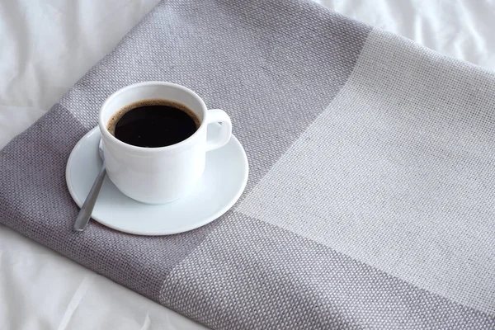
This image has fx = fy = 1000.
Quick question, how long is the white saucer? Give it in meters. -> 0.138 m
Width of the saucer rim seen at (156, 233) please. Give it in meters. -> 0.135 m
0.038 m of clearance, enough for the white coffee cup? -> no
